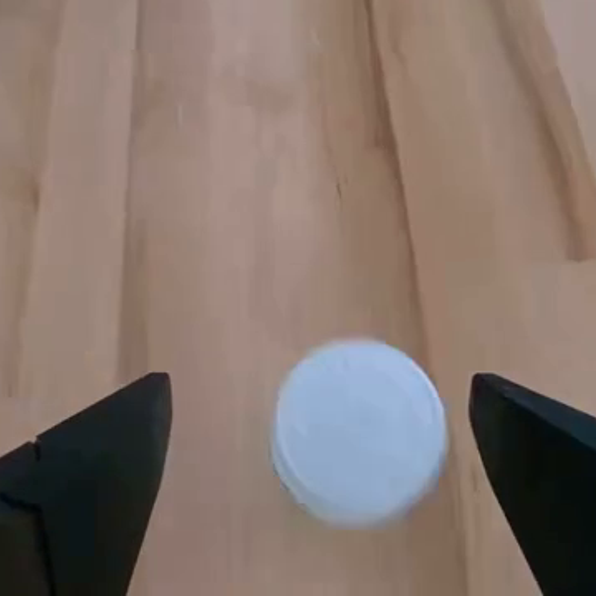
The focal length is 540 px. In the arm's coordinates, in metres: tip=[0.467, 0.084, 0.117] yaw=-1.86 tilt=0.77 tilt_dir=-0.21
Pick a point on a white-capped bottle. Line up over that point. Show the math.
White-capped bottle: at (358, 432)
Going straight down, the gripper lands at: (325, 420)
Error right in the picture ≈ 0.008 m
Error up in the picture ≈ -0.003 m
Picture right, in the arm's axes = (cos(yaw), sin(yaw)) = (cos(-1.86), sin(-1.86)) = (-0.285, -0.958)
Picture up, in the arm's axes = (-sin(yaw), cos(yaw)) = (0.958, -0.285)
Move = error right × picture right + error up × picture up = 0.008 × (-0.285, -0.958) + (-0.003) × (0.958, -0.285) = (-0.005, -0.007) m
New position = tip + move = (0.467, 0.084) + (-0.005, -0.007) = (0.462, 0.077) m
Length of the move = √((-0.005)² + (-0.007)²) = 0.009 m
Already lined up (within 0.02 m)? 0.009 < 0.02, so yes
